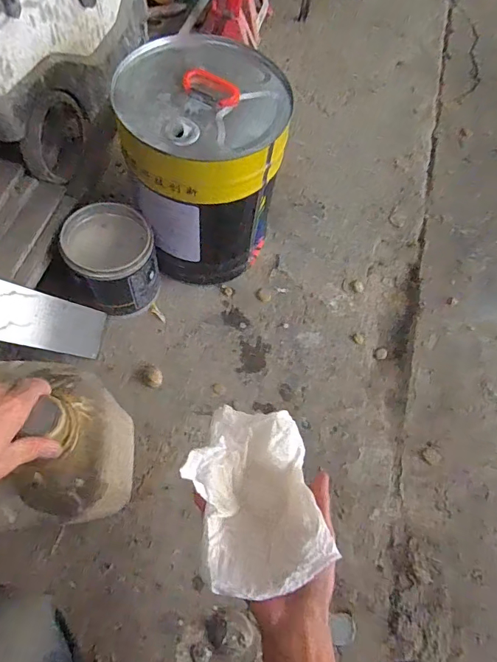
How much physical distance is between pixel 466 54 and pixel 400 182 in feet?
1.97

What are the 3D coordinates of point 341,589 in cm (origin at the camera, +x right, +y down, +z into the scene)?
(14.6, 40.9, 67.0)

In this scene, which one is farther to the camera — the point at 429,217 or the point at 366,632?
the point at 429,217

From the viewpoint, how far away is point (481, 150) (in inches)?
44.50

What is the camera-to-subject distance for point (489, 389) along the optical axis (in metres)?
0.85

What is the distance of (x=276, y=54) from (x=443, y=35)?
0.57 m

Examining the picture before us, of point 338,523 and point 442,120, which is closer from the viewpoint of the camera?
point 338,523

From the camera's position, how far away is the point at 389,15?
4.459ft

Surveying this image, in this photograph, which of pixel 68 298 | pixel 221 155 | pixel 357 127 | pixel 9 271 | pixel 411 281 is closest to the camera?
pixel 221 155

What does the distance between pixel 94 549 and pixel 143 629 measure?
13.6cm

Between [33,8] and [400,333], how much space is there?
83.2cm

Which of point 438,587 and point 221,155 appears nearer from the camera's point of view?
point 221,155

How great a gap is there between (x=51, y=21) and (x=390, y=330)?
2.634ft

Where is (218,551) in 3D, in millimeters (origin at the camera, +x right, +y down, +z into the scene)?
(-27, 196, 376)

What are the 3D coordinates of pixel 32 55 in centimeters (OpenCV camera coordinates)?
(-32.7, -41.7, 64.1)

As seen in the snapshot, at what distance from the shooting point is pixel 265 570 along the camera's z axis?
1.205ft

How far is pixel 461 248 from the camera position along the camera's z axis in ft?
3.22

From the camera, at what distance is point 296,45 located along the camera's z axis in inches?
49.35

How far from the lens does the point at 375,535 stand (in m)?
0.71

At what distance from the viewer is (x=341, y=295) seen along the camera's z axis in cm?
90.0

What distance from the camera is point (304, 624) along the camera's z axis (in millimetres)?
348

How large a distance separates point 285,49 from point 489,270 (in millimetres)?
863

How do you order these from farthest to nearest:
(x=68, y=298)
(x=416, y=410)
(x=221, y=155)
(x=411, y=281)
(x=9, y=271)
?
(x=411, y=281) → (x=416, y=410) → (x=68, y=298) → (x=9, y=271) → (x=221, y=155)
